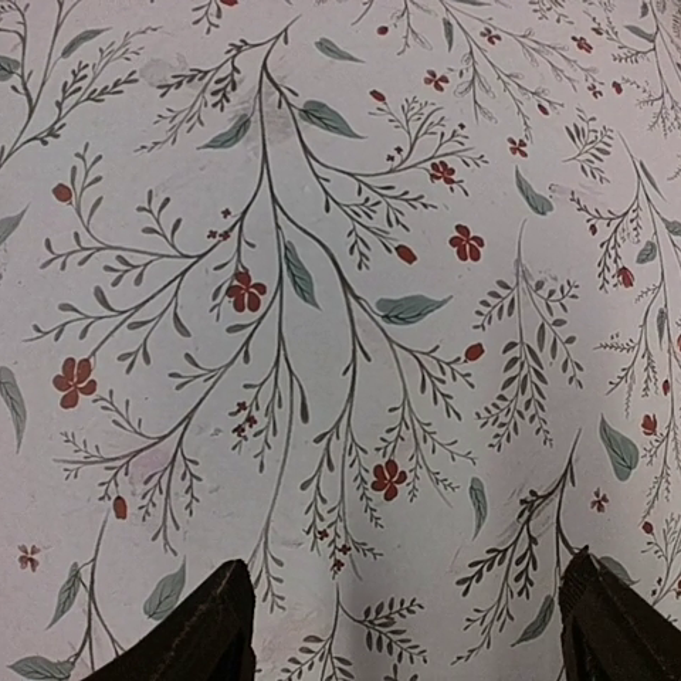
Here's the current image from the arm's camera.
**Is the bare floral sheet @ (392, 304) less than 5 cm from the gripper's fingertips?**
no

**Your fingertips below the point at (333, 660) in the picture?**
no

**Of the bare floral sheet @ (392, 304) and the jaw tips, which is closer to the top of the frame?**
the bare floral sheet @ (392, 304)

